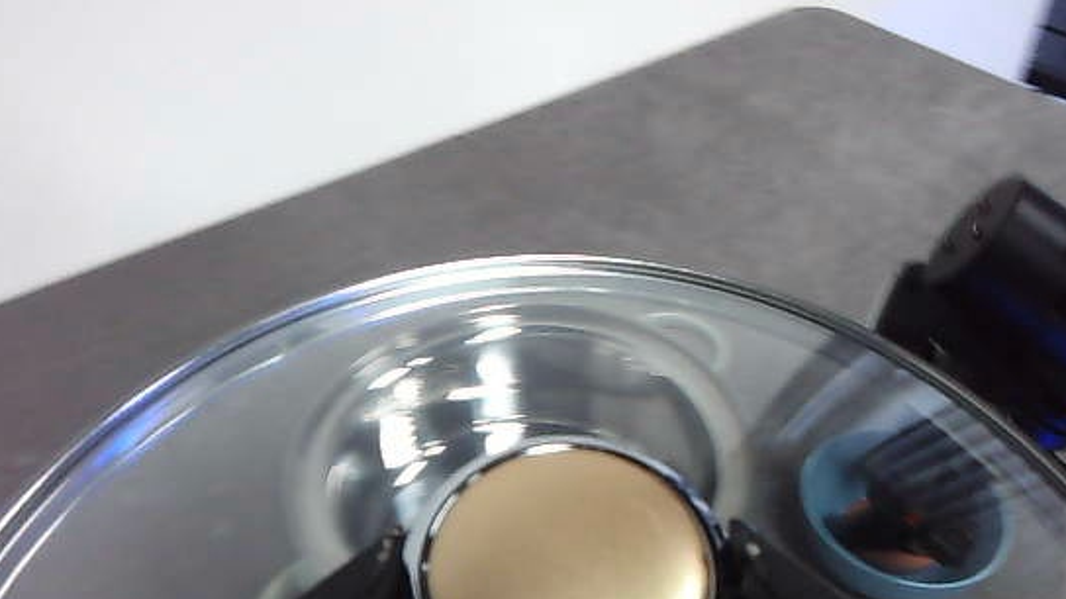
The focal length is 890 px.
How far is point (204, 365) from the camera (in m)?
0.190
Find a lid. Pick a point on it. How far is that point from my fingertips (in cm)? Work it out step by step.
Where the fingertips would meet: pixel (566, 552), depth ≈ 13.3 cm
Lid: pixel (285, 412), depth ≈ 19.2 cm
Ahead = object depth - fingertip depth = 19.2 - 13.3 = 5.9 cm
Right of the fingertips ≈ -6.1 cm
Down from the fingertips ≈ -1.8 cm
Total distance = √(ahead² + right² + down²) = √(5.9² + (-6.1)² + (-1.8)²) = 8.7 cm
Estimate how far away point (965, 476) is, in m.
0.188
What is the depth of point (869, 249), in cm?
80.0
